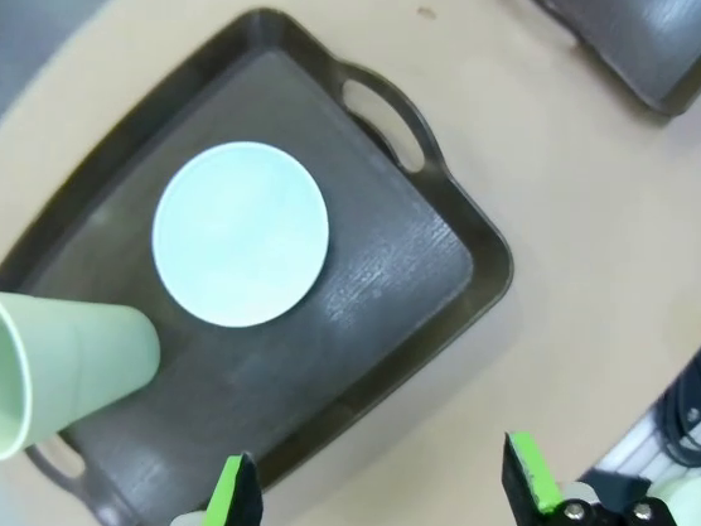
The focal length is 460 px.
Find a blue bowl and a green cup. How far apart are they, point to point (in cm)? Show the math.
Blue bowl: pixel (240, 251), depth ≈ 27.6 cm
Green cup: pixel (58, 363), depth ≈ 19.4 cm
Offset across the image ≈ 9.8 cm
Depth offset = 27.6 - 19.4 = 8.2 cm
Straight-line distance = √(offset across the image² + depth offset²) = √(9.8² + 8.2²) = 12.8 cm
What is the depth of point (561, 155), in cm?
31.4
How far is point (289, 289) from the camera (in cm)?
27.3
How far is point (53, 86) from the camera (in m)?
0.351
